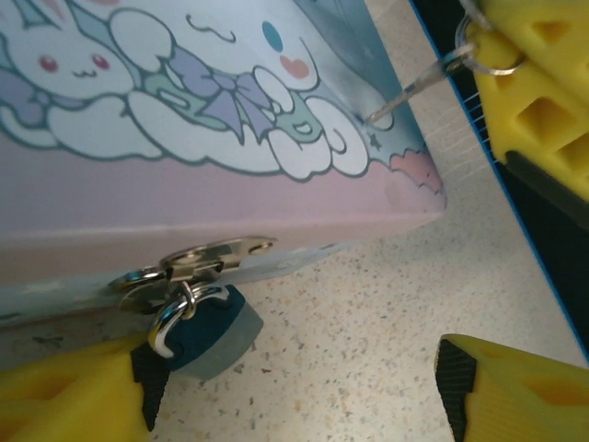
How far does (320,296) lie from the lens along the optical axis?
0.556ft

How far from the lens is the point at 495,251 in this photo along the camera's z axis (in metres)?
0.370

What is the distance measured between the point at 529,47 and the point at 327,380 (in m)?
0.135

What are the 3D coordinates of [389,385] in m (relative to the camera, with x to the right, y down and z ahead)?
(0.048, 0.082, 0.178)

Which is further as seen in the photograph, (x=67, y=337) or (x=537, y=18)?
(x=67, y=337)

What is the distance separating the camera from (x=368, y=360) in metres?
0.174

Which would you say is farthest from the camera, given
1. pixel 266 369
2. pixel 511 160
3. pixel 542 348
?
pixel 542 348

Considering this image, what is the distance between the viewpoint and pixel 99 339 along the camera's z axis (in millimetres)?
101

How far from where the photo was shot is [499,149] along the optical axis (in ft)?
0.307

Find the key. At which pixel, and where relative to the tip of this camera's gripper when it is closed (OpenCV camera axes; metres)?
(413, 89), offset (0.029, -0.068, -0.002)

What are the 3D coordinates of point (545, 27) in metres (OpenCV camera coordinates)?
(0.049, -0.038, 0.069)

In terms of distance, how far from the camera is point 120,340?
0.084 meters

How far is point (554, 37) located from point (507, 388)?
67mm

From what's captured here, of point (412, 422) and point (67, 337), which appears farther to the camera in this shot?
point (412, 422)

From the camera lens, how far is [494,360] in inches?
2.90

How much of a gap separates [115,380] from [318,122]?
0.227 ft

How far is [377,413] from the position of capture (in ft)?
0.539

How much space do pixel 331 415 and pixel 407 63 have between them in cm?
40.0

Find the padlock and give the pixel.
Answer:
(207, 331)

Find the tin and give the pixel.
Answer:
(276, 212)
